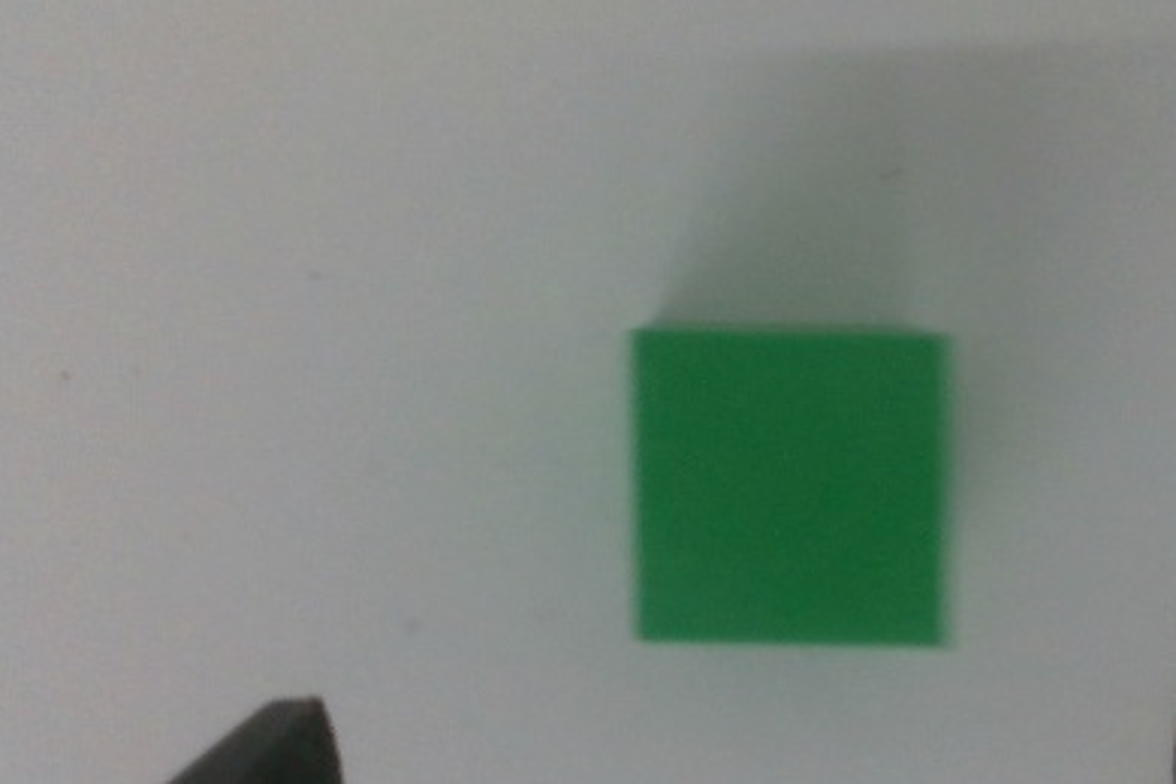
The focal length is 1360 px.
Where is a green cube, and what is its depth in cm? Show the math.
Location: (791, 414)
Edge pixels: (790, 330), (790, 640)
Size in the image = 640 − 330 = 310 px
Physical size ≈ 4.8 cm
Distance = focal length × physical size / size in the image = 1360 × 4.8 / 310 = 21.1 cm
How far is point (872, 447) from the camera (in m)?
0.20
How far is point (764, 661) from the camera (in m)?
0.26
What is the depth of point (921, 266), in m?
0.25
